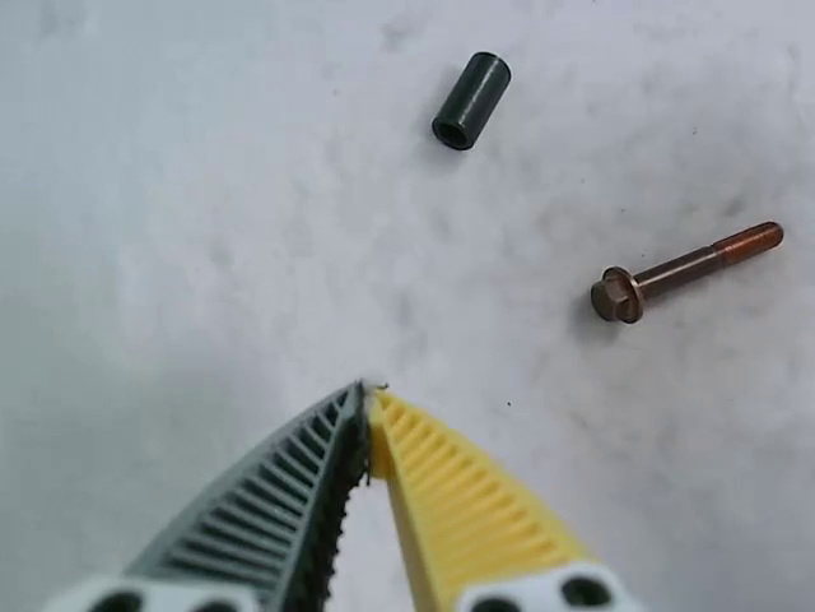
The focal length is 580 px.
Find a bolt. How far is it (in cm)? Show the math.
Location: (681, 270)
Endpoints: (593, 304), (753, 257)
Size in the image = sqrt((753 - 593)^2 + (304 - 257)^2) = 167 px
Real size ≈ 5.6 cm
Depth = focal length * real size / size in the image = 580 * 5.6 / 167 = 19.4 cm
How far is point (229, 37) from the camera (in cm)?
21.5
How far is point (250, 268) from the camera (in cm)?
19.6
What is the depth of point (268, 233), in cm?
19.9
